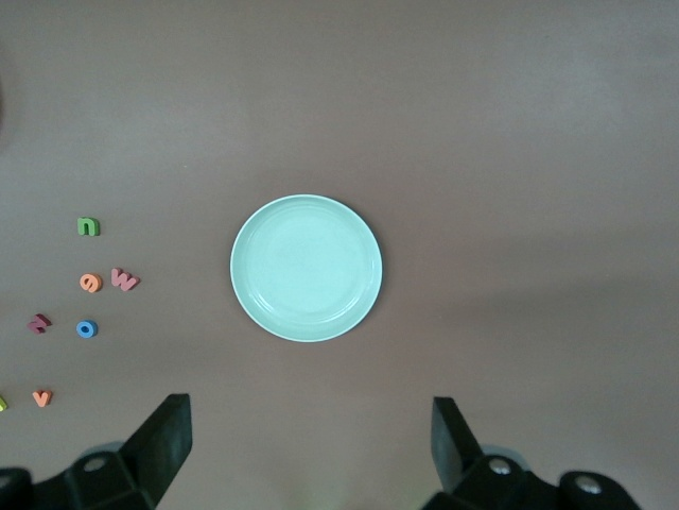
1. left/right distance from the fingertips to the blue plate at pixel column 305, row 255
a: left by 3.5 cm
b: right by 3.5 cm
a
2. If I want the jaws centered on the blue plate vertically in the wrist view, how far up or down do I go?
up by 1.6 cm
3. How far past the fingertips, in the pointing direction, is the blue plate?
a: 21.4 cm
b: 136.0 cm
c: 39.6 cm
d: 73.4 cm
c
